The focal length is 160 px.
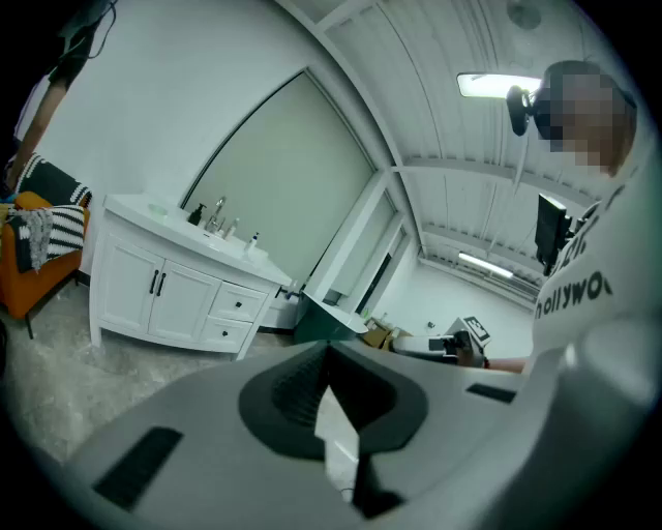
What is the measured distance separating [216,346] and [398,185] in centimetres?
295.1

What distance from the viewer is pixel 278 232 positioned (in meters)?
1.491

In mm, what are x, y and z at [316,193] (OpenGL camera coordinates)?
(-163, 786, -1599)

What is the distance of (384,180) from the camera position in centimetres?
202.8

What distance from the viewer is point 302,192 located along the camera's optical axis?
4.894 ft

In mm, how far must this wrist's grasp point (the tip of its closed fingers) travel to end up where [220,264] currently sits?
785

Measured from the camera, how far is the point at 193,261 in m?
0.579

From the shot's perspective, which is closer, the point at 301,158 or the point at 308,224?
the point at 301,158

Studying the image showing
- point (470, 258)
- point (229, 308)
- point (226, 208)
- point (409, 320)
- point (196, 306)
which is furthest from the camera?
point (409, 320)

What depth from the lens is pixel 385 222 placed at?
266.7cm

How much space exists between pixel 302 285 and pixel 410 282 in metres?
3.259

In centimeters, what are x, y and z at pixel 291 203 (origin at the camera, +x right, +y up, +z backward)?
(-39.4, 61.4, -145.9)

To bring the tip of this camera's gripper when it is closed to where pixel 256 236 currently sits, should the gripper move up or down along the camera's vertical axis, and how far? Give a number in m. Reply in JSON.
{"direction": "up", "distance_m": 0.273}

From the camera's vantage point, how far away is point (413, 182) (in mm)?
2204

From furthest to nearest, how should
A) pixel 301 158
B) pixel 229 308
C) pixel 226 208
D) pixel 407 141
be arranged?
pixel 407 141
pixel 301 158
pixel 226 208
pixel 229 308

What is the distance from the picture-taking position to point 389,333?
8.810ft

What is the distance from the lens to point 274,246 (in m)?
1.513

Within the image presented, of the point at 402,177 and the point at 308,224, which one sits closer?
the point at 308,224

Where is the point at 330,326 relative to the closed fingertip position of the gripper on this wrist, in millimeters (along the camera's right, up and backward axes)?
(-13, -480, -1197)

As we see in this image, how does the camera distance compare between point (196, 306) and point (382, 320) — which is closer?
point (196, 306)

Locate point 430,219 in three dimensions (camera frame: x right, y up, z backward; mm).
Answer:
(2068, 945, -2855)

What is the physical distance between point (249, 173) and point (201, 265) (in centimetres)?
91.4

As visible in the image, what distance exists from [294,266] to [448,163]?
2334mm

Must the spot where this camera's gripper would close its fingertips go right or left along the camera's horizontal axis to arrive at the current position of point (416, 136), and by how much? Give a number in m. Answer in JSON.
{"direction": "right", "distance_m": 1.075}

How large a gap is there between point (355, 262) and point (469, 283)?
334.6 centimetres

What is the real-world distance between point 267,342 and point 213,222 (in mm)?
1182

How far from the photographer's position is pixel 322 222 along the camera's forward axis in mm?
1803
